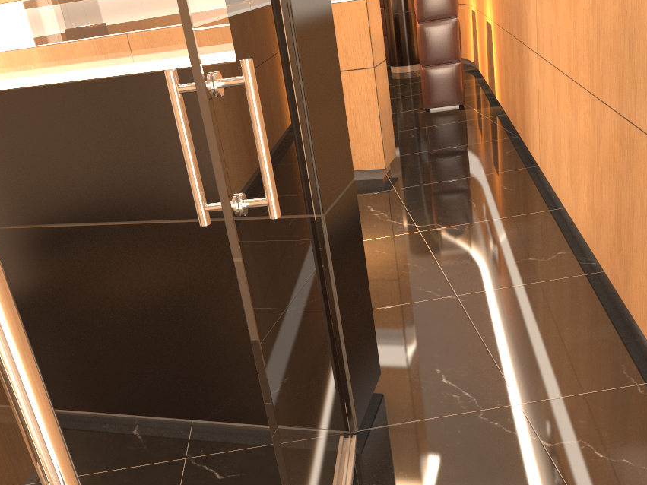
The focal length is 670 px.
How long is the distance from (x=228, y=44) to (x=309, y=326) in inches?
34.6

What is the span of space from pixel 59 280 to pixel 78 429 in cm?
71

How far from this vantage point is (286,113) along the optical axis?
1917 mm

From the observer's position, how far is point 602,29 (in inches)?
119

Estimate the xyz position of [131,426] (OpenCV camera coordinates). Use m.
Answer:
(-0.83, 0.79, 2.89)

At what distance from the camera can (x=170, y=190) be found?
7.75 feet

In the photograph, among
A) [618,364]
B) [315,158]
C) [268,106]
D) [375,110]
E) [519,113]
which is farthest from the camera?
[519,113]

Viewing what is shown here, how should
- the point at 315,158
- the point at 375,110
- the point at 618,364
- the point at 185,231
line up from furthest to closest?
the point at 375,110 → the point at 618,364 → the point at 185,231 → the point at 315,158

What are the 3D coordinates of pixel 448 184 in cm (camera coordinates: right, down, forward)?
(99, -46, 536)

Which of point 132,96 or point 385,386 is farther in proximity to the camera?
point 385,386

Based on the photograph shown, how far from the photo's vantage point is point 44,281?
2.72m

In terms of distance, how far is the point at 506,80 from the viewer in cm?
661

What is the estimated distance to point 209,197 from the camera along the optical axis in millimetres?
2327

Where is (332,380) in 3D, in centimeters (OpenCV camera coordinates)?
(3, 47, 227)

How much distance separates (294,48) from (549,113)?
293 centimetres

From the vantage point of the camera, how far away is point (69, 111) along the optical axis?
2.36 meters

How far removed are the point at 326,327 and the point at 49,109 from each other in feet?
4.07

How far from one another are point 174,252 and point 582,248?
8.14ft

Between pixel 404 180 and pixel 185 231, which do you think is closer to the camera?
pixel 185 231

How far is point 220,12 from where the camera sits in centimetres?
137

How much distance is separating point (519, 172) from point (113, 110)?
3.81 meters

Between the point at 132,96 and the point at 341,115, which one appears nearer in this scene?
the point at 132,96

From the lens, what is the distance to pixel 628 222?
2.87m
